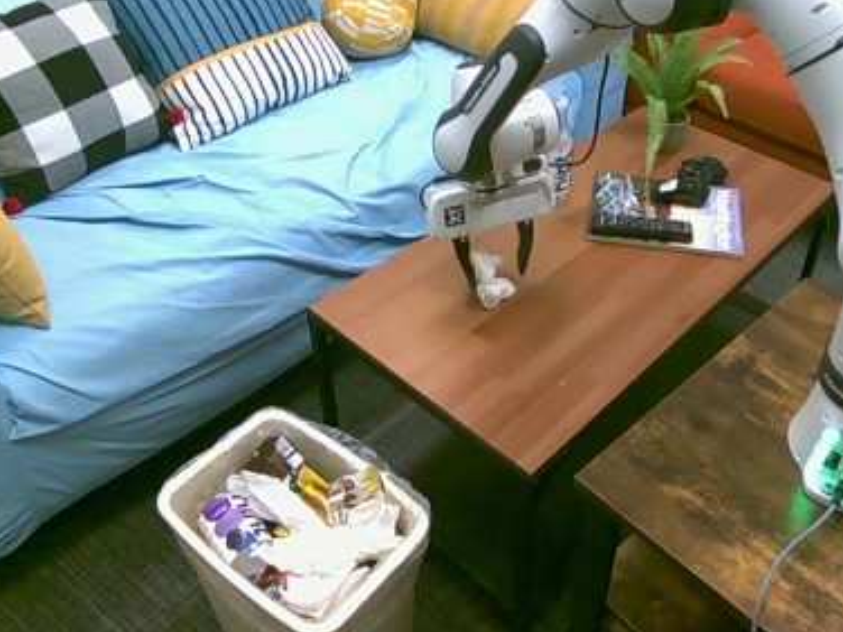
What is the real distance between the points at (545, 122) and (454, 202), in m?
0.201
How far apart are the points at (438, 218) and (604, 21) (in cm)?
42.9
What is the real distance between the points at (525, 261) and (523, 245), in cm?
2.8
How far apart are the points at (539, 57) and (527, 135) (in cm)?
17.1
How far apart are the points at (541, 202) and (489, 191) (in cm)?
9.5
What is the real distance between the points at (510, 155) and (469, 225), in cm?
19.6
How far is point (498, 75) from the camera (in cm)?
105.1
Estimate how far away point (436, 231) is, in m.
1.301
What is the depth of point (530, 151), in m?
1.178
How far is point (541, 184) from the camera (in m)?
1.334
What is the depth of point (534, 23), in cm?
101.6
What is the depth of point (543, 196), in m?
1.345
